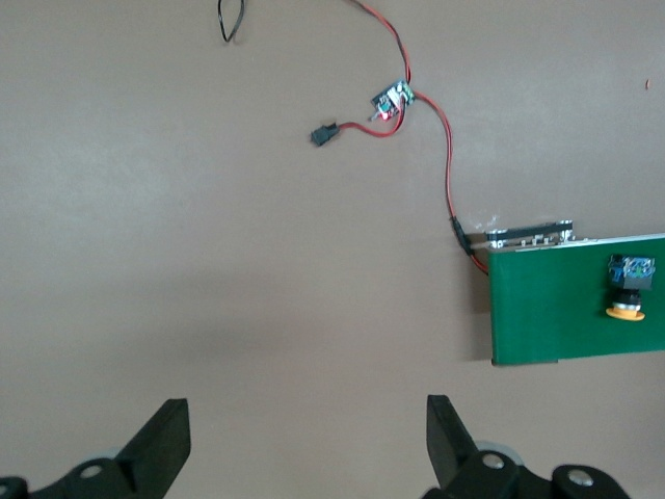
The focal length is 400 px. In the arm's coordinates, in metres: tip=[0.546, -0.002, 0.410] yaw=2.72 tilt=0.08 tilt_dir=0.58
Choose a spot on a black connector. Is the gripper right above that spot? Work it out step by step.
Black connector: at (322, 134)
Going straight down, the gripper lands at: (340, 253)
Offset right in the picture ≈ -0.023 m
Offset up in the picture ≈ 0.163 m
Picture right, in the arm's axes = (cos(yaw), sin(yaw)) = (cos(2.72), sin(2.72)) = (-0.912, 0.409)
Picture up, in the arm's axes = (-sin(yaw), cos(yaw)) = (-0.409, -0.912)
Move = offset right × picture right + offset up × picture up = -0.023 × (-0.912, 0.409) + 0.163 × (-0.409, -0.912) = (-0.046, -0.158) m
New position = tip + move = (0.546, -0.002) + (-0.046, -0.158) = (0.500, -0.160) m
Distance to move = √((-0.046)² + (-0.158)²) = 0.165 m
Lined up (within 0.02 m)? 0.165 ≥ 0.02, so no
